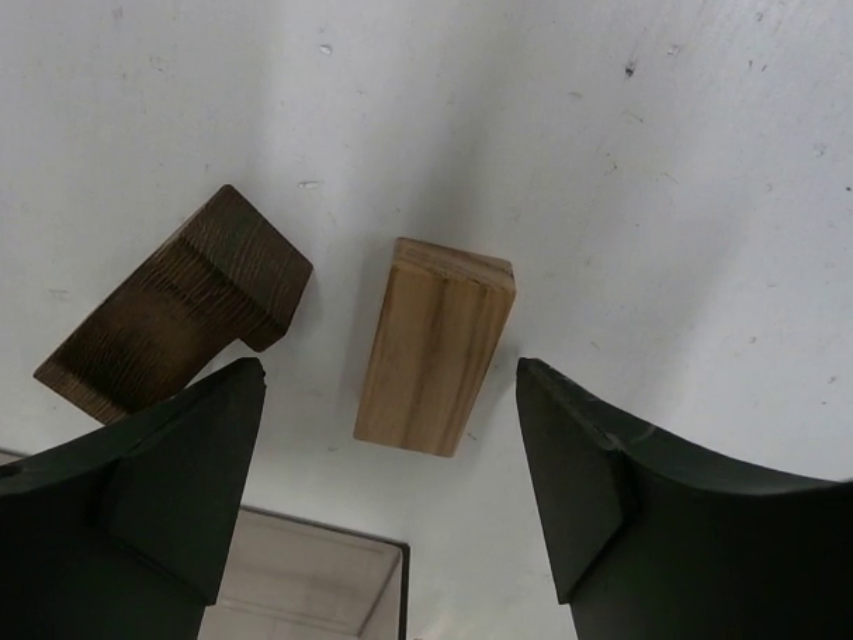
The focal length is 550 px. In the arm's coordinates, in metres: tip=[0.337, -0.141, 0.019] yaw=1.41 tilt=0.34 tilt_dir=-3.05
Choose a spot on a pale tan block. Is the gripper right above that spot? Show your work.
Pale tan block: pixel (434, 345)
Spot straight below the gripper: (385, 370)
Error right in the picture ≈ 0.013 m
Error up in the picture ≈ 0.014 m
Picture right, in the arm's axes = (cos(yaw), sin(yaw)) = (cos(1.41), sin(1.41)) = (0.160, 0.987)
Picture up, in the arm's axes = (-sin(yaw), cos(yaw)) = (-0.987, 0.160)
Move = error right · picture right + error up · picture up = 0.013 · (0.160, 0.987) + 0.014 · (-0.987, 0.160) = (-0.012, 0.015) m
Goal = tip + move = (0.337, -0.141) + (-0.012, 0.015) = (0.325, -0.126) m
Length of the move = √((-0.012)² + 0.015²) = 0.019 m
Lined up (within 0.02 m)? 0.019 < 0.02, so yes
